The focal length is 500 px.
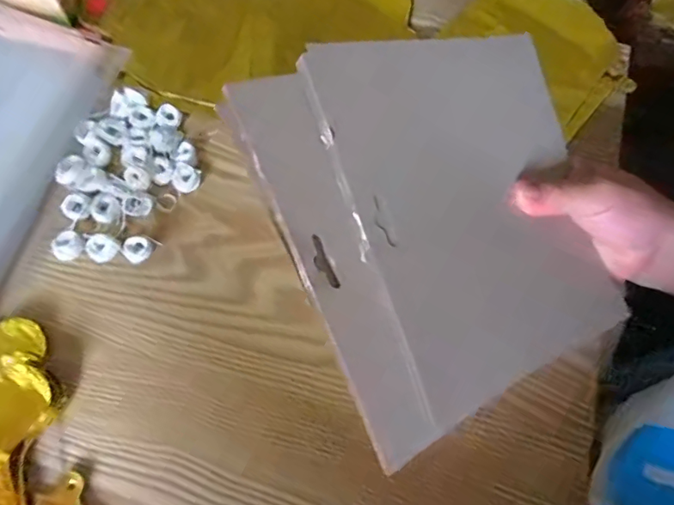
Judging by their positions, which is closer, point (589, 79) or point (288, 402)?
point (288, 402)

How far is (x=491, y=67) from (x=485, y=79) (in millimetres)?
10

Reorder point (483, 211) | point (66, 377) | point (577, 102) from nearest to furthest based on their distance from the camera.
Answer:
point (483, 211)
point (66, 377)
point (577, 102)

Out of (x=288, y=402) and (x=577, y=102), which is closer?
(x=288, y=402)

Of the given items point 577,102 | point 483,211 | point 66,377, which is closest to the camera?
point 483,211

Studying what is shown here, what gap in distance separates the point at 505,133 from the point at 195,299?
238 millimetres

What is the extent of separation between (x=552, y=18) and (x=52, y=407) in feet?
1.657

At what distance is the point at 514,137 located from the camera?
0.307 m

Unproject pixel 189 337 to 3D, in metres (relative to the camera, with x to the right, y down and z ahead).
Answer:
(-0.104, 0.060, 0.351)

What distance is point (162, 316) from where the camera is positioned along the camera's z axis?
0.356 meters

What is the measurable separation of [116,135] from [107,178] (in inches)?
1.50

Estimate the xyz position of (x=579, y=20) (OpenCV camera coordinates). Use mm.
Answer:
(216, -207, 441)

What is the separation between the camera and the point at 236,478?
1.064 ft

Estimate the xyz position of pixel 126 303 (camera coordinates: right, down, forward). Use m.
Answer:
(-0.152, 0.037, 0.358)

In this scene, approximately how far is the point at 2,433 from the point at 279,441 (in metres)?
0.179

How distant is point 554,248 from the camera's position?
312 millimetres

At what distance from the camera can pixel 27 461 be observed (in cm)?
31.9

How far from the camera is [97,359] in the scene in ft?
1.128

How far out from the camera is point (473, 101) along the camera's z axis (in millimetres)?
302

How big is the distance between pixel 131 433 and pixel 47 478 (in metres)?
0.055

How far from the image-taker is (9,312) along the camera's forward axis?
0.349 meters

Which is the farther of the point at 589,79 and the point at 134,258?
the point at 589,79

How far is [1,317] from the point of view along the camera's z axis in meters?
0.346
